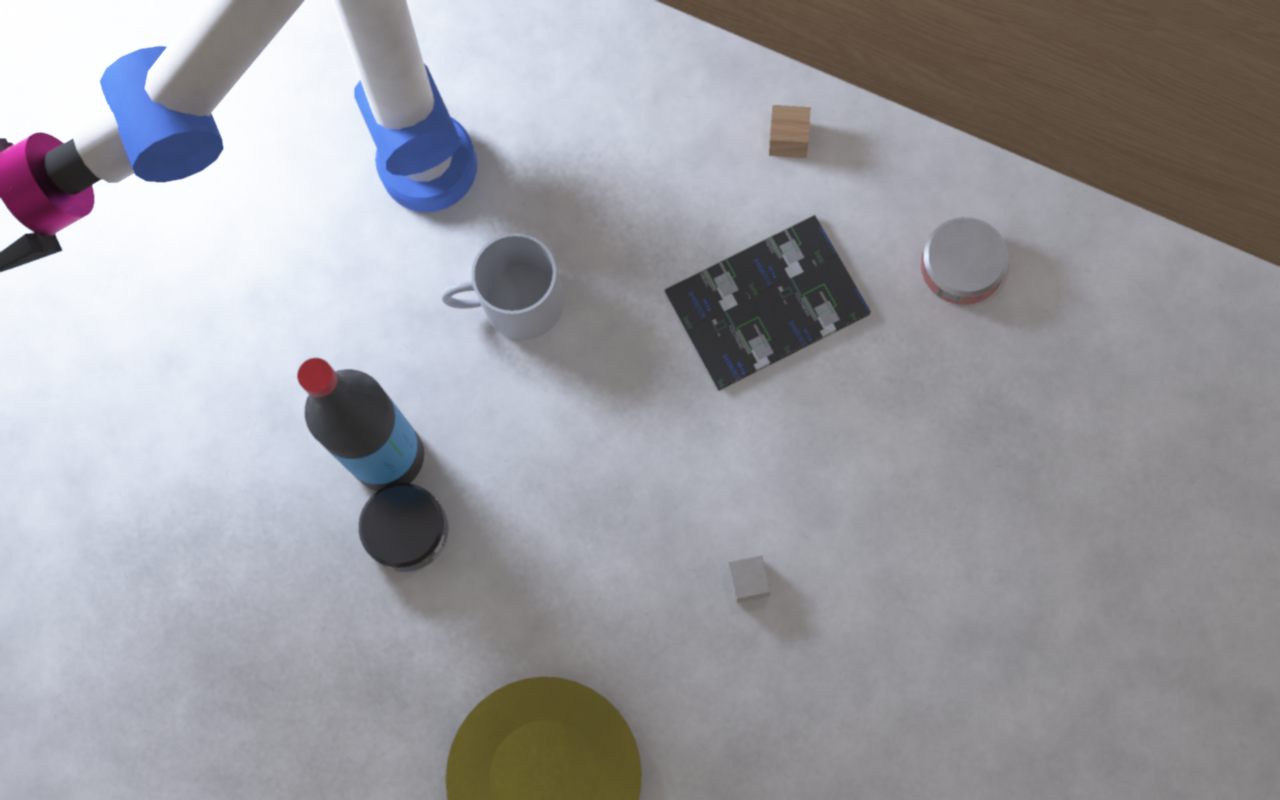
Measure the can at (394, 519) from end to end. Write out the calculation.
Actual span ≈ 8.9 cm
Edge pixels: (371, 496), (434, 559)
Apparent span = √((434 − 371)² + (559 − 496)²) = 89 px
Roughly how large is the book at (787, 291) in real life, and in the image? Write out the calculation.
Actual span ≈ 17.4 cm
Edge pixels: (691, 340), (842, 264)
Apparent span = √((842 − 691)² + (340 − 264)²) = 169 px
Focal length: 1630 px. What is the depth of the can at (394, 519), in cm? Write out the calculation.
Depth = focal length × actual span / apparent span = 1630 × 8.9 / 89 = 163.0 cm
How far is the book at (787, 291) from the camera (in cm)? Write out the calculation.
Depth = focal length × actual span / apparent span = 1630 × 17.4 / 169 = 167.8 cm
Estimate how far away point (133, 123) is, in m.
1.347
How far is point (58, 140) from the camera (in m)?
1.437
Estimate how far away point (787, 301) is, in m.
1.665
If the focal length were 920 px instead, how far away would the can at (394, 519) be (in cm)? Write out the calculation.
Depth = focal length × actual span / apparent span = 920 × 8.9 / 89 = 92.0 cm
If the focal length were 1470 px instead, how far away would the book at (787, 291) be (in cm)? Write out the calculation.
Depth = focal length × actual span / apparent span = 1470 × 17.4 / 169 = 151.3 cm
